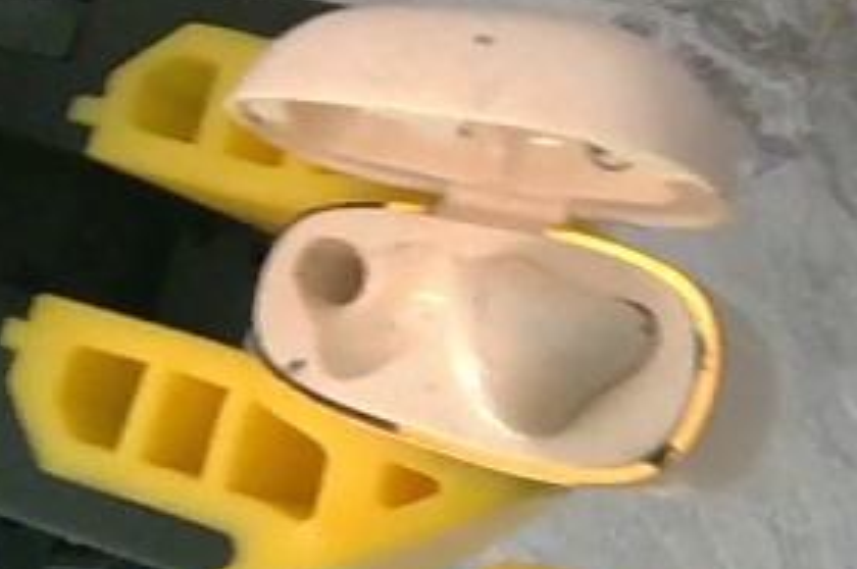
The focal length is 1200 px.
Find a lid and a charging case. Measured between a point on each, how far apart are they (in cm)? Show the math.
Lid: at (558, 114), depth ≈ 9.7 cm
Charging case: at (488, 328), depth ≈ 10.4 cm
Offset across the image ≈ 1.9 cm
Depth offset = 10.4 − 9.7 = 0.7 cm
Straight-line distance = √(offset across the image² + depth offset²) = √(1.9² + 0.7²) = 2.0 cm
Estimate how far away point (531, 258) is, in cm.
11.0
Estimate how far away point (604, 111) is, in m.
0.096
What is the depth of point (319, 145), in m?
0.128
